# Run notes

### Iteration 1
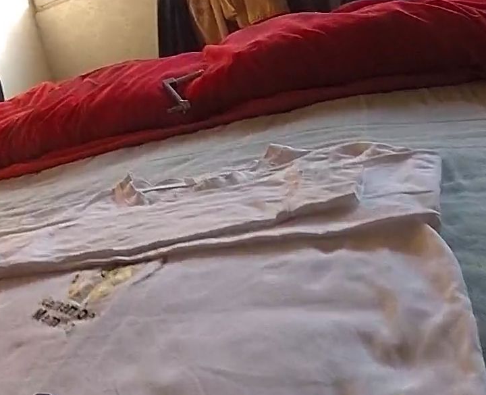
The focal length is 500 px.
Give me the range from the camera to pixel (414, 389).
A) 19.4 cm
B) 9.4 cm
A

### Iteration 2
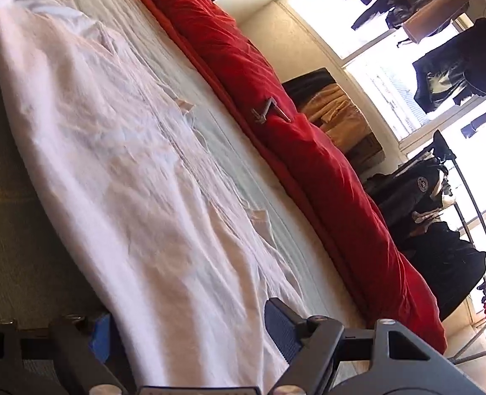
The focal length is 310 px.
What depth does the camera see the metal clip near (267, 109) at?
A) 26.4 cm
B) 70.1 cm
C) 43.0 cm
B
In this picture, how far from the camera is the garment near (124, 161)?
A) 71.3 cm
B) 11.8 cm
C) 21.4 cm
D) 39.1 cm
C
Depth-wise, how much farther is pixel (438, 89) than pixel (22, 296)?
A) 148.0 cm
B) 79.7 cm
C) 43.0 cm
A

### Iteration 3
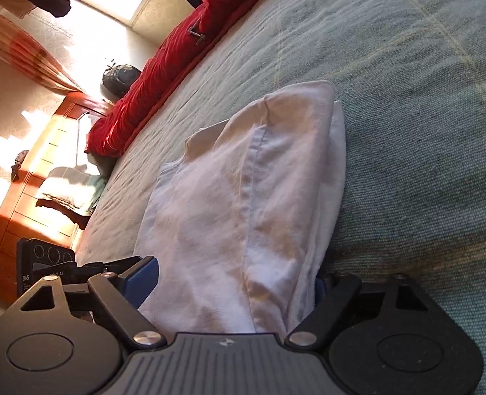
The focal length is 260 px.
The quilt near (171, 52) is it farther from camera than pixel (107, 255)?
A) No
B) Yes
B
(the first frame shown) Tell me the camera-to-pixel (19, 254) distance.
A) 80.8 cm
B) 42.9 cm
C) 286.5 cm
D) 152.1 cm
B
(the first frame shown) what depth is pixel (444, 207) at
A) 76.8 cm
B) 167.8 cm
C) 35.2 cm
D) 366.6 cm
C
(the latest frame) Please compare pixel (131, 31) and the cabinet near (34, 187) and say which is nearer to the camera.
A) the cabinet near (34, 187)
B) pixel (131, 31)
A
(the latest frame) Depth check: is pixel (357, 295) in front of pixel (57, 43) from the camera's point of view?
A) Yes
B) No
A
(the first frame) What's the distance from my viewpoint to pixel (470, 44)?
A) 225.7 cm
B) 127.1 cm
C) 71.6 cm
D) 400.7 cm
C
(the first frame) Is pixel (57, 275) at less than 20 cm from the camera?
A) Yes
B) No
B
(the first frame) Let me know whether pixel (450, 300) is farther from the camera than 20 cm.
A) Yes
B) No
A
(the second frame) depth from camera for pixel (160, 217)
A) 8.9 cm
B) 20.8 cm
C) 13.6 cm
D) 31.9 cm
B
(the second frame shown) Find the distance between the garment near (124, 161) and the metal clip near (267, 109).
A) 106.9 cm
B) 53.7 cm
B
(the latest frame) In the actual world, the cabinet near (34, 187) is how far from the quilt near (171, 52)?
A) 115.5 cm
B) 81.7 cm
A
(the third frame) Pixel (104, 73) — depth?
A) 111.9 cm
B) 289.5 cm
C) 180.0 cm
C
